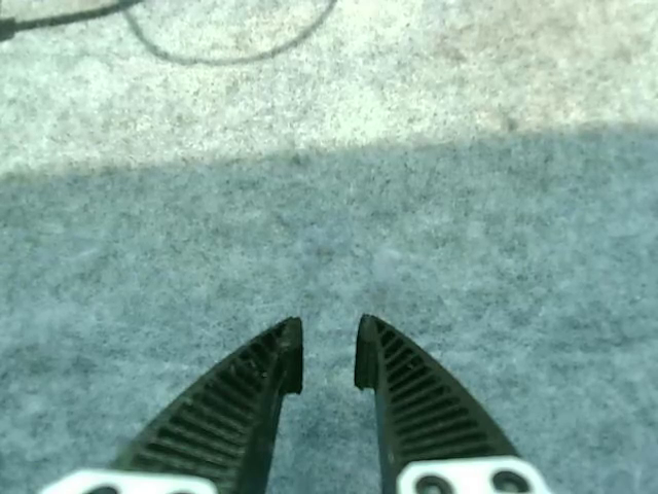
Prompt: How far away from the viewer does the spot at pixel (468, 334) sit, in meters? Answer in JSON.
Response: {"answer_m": 0.142}

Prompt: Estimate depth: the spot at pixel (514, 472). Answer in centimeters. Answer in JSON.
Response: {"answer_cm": 7.7}

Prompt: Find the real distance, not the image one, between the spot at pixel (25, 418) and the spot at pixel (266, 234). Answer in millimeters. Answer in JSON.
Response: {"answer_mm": 95}

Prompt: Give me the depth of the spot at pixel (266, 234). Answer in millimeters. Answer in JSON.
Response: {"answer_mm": 156}

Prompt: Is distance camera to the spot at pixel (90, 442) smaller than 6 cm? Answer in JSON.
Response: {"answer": false}

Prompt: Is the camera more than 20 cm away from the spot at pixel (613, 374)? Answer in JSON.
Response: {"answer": false}

